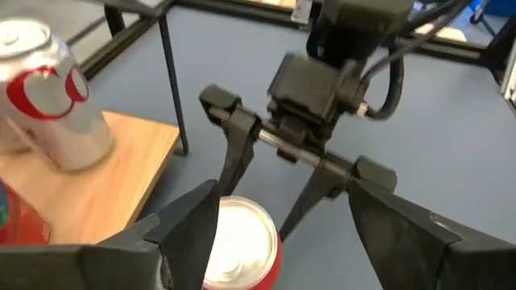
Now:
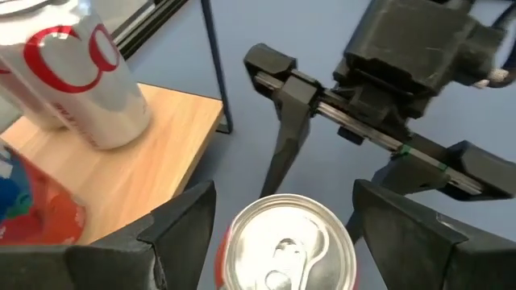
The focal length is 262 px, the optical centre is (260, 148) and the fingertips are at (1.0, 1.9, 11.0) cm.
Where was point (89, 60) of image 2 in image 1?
[64, 93]
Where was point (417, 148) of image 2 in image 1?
[331, 161]
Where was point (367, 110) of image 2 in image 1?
[291, 133]
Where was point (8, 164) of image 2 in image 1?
out of view
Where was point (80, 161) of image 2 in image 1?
[42, 182]
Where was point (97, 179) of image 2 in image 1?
[61, 197]
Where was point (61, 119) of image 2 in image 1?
[27, 142]
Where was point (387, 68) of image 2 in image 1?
[295, 104]
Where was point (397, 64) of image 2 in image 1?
[300, 102]
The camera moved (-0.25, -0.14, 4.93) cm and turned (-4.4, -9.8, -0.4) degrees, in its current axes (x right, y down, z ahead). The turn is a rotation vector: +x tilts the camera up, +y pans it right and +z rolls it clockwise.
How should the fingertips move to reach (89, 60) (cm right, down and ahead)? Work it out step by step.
Match in image 1: (64, 93)
Lens distortion: small
With the camera's turn undone = (64, 93) rotated by (4.4, 9.8, 0.4) degrees = (124, 77)
Disparity in x = 124 − 89 = 35 px
Pixels from centre = 124 − 260 = -136 px
Depth = (focal length × move right − pixels from centre × move ahead) / disparity = (262 × (-0.25) − (-136) × 4.93) / 35 = (-65.5 − (-670.48)) / 35 = 604.98 / 35 = 17.3 cm
Right of the camera ≈ -11.5 cm
Down from the camera ≈ -5.9 cm
Offset = (right, down, depth) − fingertips = (-11.5, -5.9, 17.3) − (1.0, 1.9, 11.0) = (-12.5, -7.8, 6.3) cm
If I closed now, would that point be between the fingertips? no
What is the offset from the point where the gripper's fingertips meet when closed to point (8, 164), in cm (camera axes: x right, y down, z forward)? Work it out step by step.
Match in image 1: out of view, so can't triangulate
Depth ≈ 13.6 cm
Right of the camera ≈ -13.3 cm
Down from the camera ≈ 0.9 cm
Offset = (right, down, depth) − fingertips = (-13.3, 0.9, 13.6) − (1.0, 1.9, 11.0) = (-14.3, -1.0, 2.6) cm
If I closed now, would that point be between the fingertips? no
